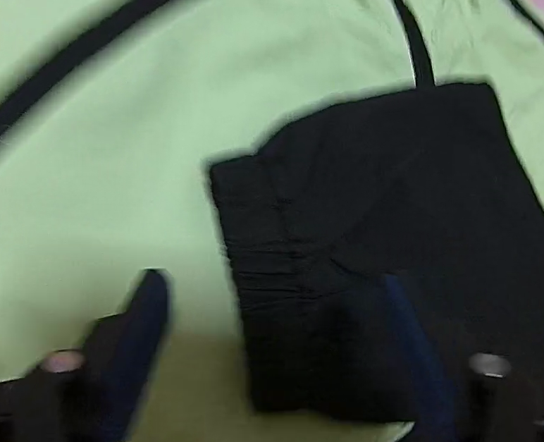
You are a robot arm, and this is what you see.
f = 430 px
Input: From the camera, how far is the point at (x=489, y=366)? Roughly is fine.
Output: In camera coordinates, the point at (x=489, y=366) has a depth of 0.08 meters.
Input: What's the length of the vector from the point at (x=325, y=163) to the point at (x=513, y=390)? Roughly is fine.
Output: In the real scene, the point at (x=325, y=163) and the point at (x=513, y=390) are separated by 0.14 meters, point to point.
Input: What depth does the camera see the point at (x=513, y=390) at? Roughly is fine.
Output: The point at (x=513, y=390) appears at a camera distance of 0.07 meters.
